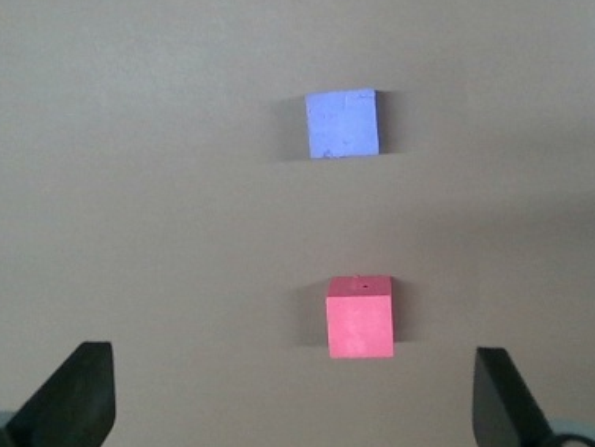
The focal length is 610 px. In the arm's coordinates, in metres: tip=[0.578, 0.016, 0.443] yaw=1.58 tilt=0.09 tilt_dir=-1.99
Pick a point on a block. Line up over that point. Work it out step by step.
Block: pixel (357, 302)
Going straight down, the gripper lands at: (360, 189)
Error right in the image ≈ -0.003 m
Error up in the image ≈ -0.099 m
Image right, in the arm's axes = (cos(yaw), sin(yaw)) = (cos(1.58), sin(1.58)) = (-0.009, 1.000)
Image up, in the arm's axes = (-sin(yaw), cos(yaw)) = (-1.000, -0.009)
Move = error right × image right + error up × image up = -0.003 × (-0.009, 1.000) + (-0.099) × (-1.000, -0.009) = (0.099, -0.002) m
Goal = tip + move = (0.578, 0.016) + (0.099, -0.002) = (0.677, 0.014) m
Distance to move = √(0.099² + (-0.002)²) = 0.099 m
Lined up already (within 0.02 m)? 0.099 ≥ 0.02, so no
